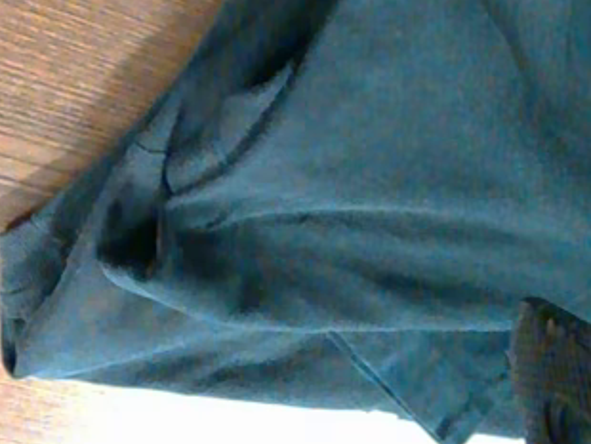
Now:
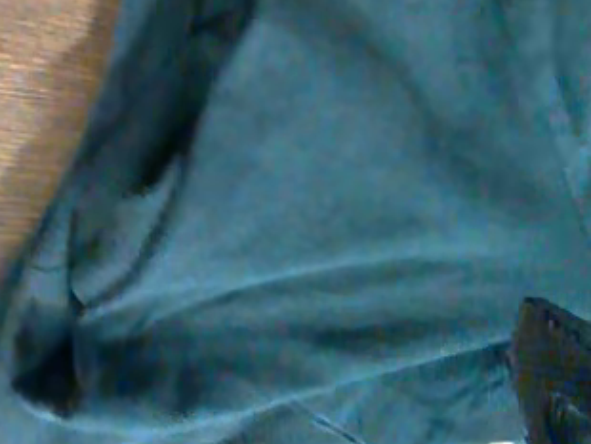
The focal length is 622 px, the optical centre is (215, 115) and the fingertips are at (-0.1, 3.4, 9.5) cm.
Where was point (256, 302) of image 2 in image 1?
[327, 227]
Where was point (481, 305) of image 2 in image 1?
[541, 288]
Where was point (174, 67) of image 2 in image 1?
out of view
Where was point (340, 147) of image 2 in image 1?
[439, 92]
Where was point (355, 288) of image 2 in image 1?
[422, 238]
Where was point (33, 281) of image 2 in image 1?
[135, 158]
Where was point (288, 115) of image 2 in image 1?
[399, 47]
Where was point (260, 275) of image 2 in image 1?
[337, 201]
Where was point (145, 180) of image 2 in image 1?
[257, 80]
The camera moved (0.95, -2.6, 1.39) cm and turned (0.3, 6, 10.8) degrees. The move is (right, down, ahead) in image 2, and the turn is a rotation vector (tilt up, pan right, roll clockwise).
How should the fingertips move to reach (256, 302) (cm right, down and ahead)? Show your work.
Same point in image 1: (327, 227)
Lens distortion: small
Corrected for the turn = (327, 227) rotated by (-0.3, -6, -10.8) degrees = (280, 212)
Disparity in y = 212 - 302 = -90 px
Pixels from centre = 212 - 115 = 97 px
Depth = (focal length × move down - pixels from centre × move ahead) / disparity = (622 × (-2.6) - 97 × 1.39) / (-90) = (-1617.2 - 134.83) / (-90) = -1752.03 / (-90) = 19.5 cm
Right of the camera = (x - centre x) × depth / focal length = (256 - 215) × 19.5 / 622 = 1.3 cm
Down from the camera = (y - centre y) × depth / focal length = (302 - 115) × 19.5 / 622 = 5.9 cm
From the fingertips = (right, down, depth) - fingertips = (1.3, 5.9, 19.5) - (-0.1, 3.4, 9.5) = (1.4, 2.5, 10.0) cm
If I closed now, would that point be between the fingertips? no
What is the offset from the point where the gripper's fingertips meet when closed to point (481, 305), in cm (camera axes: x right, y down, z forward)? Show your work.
Same point in image 1: (541, 288)
Lens distortion: small
Corrected for the turn = (541, 288) rotated by (-0.3, -6, -10.8) degrees = (488, 228)
Disparity in y = 228 - 305 = -77 px
Pixels from centre = 228 - 115 = 113 px
Depth = (focal length × move down - pixels from centre × move ahead) / disparity = (622 × (-2.6) - 113 × 1.39) / (-77) = (-1617.2 - 157.07) / (-77) = -1774.27 / (-77) = 23.0 cm
Right of the camera = (x - centre x) × depth / focal length = (481 - 215) × 23.0 / 622 = 9.8 cm
Down from the camera = (y - centre y) × depth / focal length = (305 - 115) × 23.0 / 622 = 7.0 cm
From the fingertips = (right, down, depth) - fingertips = (9.8, 7.0, 23.0) - (-0.1, 3.4, 9.5) = (9.9, 3.6, 13.5) cm
If I closed now, would that point be between the fingertips? no
